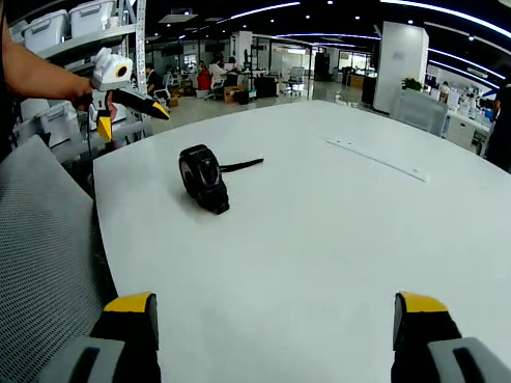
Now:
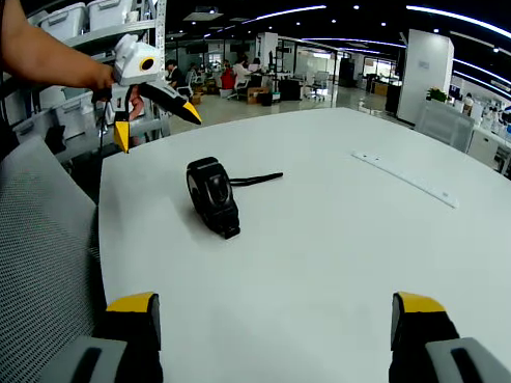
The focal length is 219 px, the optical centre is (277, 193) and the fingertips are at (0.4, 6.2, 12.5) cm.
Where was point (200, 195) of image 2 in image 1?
[193, 177]
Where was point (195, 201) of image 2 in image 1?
[187, 185]
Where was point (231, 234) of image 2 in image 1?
[222, 210]
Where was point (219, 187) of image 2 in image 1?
[210, 168]
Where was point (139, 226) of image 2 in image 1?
[137, 212]
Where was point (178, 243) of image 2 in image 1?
[172, 222]
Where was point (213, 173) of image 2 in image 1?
[204, 157]
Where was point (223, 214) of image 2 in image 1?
[214, 192]
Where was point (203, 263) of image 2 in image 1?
[196, 238]
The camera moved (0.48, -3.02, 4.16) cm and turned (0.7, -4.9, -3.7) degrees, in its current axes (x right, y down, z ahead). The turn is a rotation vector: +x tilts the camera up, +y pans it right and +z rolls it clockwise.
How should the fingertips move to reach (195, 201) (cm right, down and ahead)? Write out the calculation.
In image 1: (187, 185)
Lens distortion: too large to triangulate
Depth ≈ 30.9 cm
Right of the camera ≈ -12.2 cm
Down from the camera ≈ 1.3 cm
From the fingertips = (right, down, depth) − fingertips = (-12.2, 1.3, 30.9) − (0.4, 6.2, 12.5) = (-12.6, -4.9, 18.4) cm
Between the fingers? no
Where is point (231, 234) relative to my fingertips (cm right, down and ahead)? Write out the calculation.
In image 1: (222, 210)
Lens distortion: small
Without the rotation = (222, 210) rotated by (-0.7, 4.9, 3.7) degrees = (240, 209)
Disparity in y = 209 − 234 = -25 px
Pixels from centre = 209 − 193 = 16 px
Depth = (focal length × move down − pixels from centre × move ahead) / disparity = (219 × (-3.02) − 16 × 4.16) / (-25) = (-661.38 − 66.56) / (-25) = -727.94 / (-25) = 29.1 cm
Right of the camera ≈ -6.3 cm
Down from the camera ≈ 5.6 cm
From the fingertips = (right, down, depth) − fingertips = (-6.3, 5.6, 29.1) − (0.4, 6.2, 12.5) = (-6.7, -0.6, 16.6) cm
Between the fingers? no
